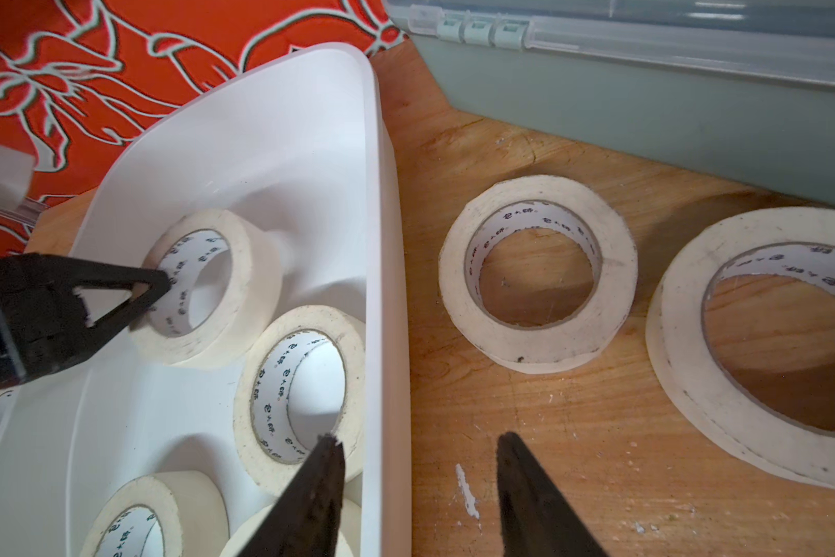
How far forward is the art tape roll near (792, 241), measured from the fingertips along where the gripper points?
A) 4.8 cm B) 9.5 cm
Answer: B)
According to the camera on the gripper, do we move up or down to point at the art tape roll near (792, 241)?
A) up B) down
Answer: A)
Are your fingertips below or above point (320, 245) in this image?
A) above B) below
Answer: B)
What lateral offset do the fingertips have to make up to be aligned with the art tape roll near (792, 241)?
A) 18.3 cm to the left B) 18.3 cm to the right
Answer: B)
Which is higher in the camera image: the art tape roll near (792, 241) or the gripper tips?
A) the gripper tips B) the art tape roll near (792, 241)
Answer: B)
